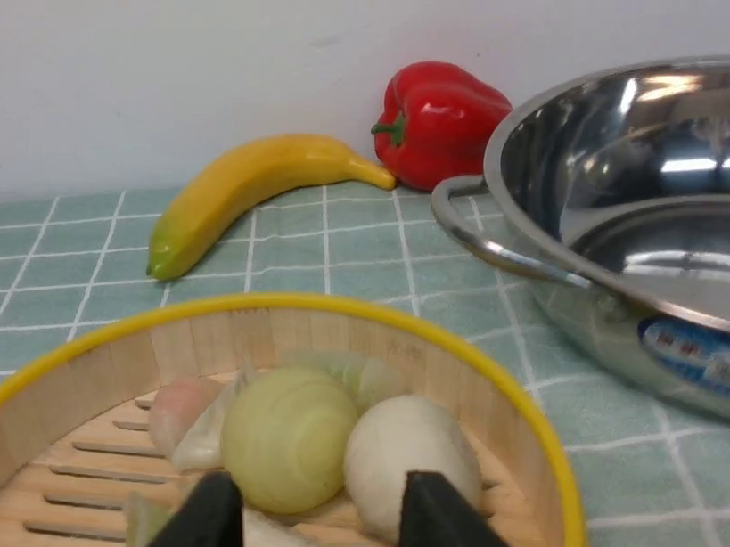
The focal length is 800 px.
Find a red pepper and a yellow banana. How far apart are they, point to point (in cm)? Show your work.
Red pepper: at (442, 114), depth ≈ 48.1 cm
Yellow banana: at (280, 163), depth ≈ 51.9 cm
Difference across the image ≈ 10.0 cm
Depth difference = 51.9 - 48.1 = 3.8 cm
Distance = √(difference across the image² + depth difference²) = √(10.0² + 3.8²) = 10.7 cm
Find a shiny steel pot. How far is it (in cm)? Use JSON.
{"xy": [676, 176], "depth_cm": 46.9}
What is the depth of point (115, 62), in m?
0.522
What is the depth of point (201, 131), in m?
0.553
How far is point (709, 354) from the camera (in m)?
0.302
